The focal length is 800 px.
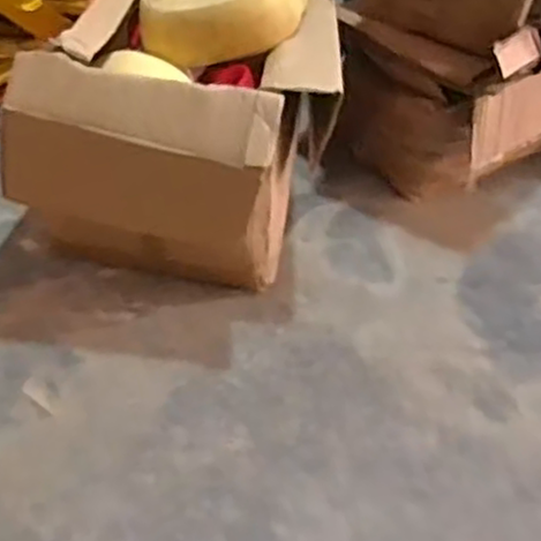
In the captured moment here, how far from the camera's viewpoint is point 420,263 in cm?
152.5

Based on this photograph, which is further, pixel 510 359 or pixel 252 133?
pixel 510 359

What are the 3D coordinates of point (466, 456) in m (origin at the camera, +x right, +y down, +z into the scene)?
(0.285, 0.260, 1.240)

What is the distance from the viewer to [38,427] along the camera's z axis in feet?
3.936

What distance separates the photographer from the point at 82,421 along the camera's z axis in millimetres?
1213

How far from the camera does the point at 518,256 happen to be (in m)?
1.543

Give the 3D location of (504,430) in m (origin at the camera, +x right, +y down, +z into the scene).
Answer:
(0.355, 0.233, 1.288)

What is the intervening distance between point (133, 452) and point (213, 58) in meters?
0.581

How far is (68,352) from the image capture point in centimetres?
130.9

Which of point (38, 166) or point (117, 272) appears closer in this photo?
point (38, 166)

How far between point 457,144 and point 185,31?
58.3 cm

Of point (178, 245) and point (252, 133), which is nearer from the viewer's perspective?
point (252, 133)

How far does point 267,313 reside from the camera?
140.0 centimetres

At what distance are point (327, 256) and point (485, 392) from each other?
1.200 feet

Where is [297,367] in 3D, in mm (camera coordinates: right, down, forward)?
(42, 147, 1338)

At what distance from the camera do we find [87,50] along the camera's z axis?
1123 millimetres

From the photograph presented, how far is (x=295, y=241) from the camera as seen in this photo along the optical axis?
1537 millimetres

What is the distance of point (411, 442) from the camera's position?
123.9cm

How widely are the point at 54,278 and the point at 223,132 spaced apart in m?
0.450

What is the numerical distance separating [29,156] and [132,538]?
20.80 inches

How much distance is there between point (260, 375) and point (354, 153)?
0.550m
